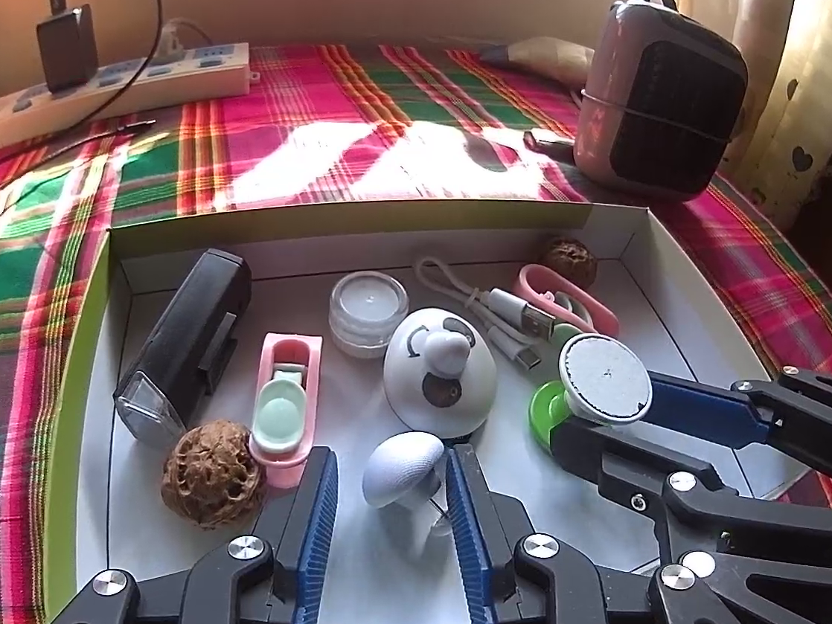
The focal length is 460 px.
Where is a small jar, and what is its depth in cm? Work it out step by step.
Pixel: (369, 306)
Edge pixels: (342, 349), (385, 273)
Size in pixels = sqrt((385 - 342)^2 + (349 - 273)^2) = 87 px
Actual size ≈ 3.1 cm
Distance = focal length * actual size / size in pixels = 460 * 3.1 / 87 = 16.4 cm
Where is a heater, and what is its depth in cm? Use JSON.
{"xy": [659, 120], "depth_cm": 22.2}
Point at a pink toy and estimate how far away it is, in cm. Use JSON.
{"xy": [283, 410], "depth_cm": 12.1}
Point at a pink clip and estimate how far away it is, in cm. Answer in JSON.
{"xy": [570, 295], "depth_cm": 17.5}
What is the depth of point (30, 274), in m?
0.17
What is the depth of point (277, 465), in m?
0.11
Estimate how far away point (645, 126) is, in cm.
22.6
